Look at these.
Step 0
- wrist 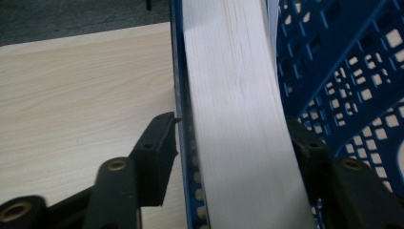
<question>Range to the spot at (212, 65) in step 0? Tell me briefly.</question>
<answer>Roughly 9 cm.</answer>
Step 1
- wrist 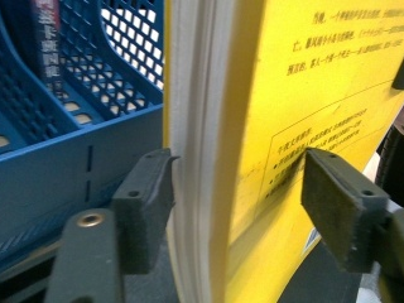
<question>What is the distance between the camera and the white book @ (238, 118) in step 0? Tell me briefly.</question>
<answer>It's 8 cm away.</answer>
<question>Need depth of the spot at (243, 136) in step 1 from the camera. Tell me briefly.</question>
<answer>I'd say 8 cm.</answer>
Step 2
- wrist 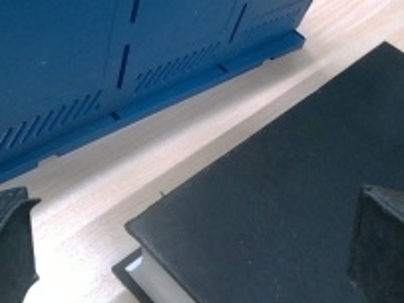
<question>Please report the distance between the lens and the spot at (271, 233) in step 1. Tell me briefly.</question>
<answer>12 cm.</answer>
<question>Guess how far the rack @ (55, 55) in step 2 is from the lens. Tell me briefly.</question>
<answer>It's about 16 cm away.</answer>
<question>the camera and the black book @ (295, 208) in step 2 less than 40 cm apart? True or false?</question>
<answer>True</answer>
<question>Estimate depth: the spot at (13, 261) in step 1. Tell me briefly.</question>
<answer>I'd say 19 cm.</answer>
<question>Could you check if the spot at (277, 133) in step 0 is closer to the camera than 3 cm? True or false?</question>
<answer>False</answer>
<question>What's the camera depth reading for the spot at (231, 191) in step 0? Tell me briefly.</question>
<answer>I'd say 7 cm.</answer>
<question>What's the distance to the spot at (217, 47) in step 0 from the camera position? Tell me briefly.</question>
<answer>Approximately 9 cm.</answer>
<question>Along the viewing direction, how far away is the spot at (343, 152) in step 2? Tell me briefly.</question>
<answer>Its depth is about 20 cm.</answer>
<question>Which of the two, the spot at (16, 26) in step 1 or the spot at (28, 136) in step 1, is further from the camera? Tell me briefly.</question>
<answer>That's the spot at (28, 136) in step 1.</answer>
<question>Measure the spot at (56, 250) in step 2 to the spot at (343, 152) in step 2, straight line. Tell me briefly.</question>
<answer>approx 13 cm</answer>
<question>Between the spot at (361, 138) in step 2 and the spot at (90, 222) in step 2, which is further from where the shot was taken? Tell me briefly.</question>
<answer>The spot at (361, 138) in step 2, by depth.</answer>
